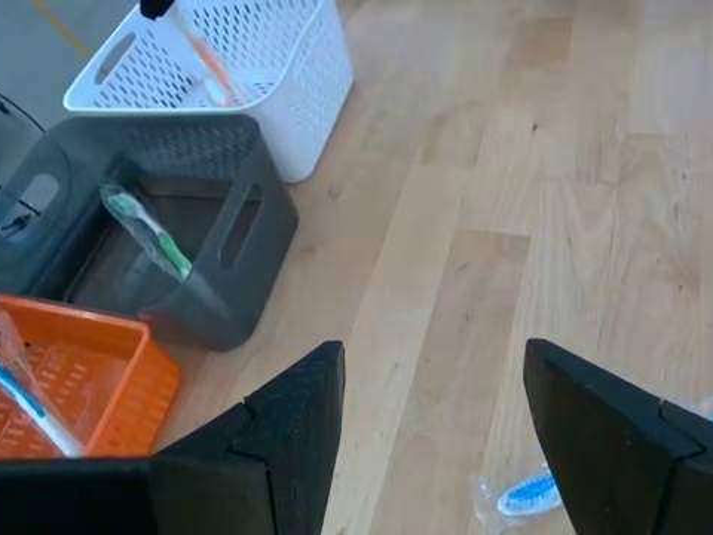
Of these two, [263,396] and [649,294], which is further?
[649,294]

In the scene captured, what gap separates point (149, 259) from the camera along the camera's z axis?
39.0cm

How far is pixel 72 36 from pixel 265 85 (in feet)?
9.63

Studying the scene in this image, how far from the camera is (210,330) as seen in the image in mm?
295

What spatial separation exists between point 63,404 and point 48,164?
0.586ft

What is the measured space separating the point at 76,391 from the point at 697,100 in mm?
458

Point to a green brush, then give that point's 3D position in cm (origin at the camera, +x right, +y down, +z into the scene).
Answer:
(167, 250), at (-14.0, -1.3, 36.5)

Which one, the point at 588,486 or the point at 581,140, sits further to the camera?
the point at 581,140

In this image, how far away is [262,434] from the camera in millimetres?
65

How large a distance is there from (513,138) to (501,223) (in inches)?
2.88

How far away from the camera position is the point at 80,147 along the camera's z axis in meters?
0.39

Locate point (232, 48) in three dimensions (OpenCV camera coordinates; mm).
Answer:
(-114, -203, 453)

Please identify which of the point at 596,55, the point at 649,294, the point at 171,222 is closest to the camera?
the point at 649,294

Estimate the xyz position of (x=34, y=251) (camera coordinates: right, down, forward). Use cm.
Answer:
(-23.8, -1.2, 37.0)

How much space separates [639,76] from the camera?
1.080ft

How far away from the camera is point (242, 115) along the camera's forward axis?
12.01 inches

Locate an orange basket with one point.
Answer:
(49, 390)

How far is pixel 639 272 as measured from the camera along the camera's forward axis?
0.26 m

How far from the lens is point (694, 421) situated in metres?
0.06
